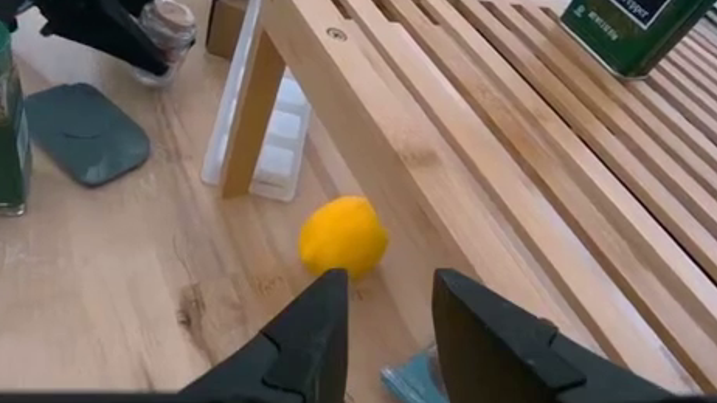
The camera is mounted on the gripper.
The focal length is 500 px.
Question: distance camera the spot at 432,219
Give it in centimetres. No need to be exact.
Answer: Approximately 16 cm

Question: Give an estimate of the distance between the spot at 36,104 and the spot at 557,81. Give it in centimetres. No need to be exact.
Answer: Approximately 33 cm

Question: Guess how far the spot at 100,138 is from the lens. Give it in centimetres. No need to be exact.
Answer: Approximately 34 cm

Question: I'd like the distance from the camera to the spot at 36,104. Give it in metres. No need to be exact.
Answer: Approximately 0.34 m

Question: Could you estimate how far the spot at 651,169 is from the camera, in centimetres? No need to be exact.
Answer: Approximately 24 cm

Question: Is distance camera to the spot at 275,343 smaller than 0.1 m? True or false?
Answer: True

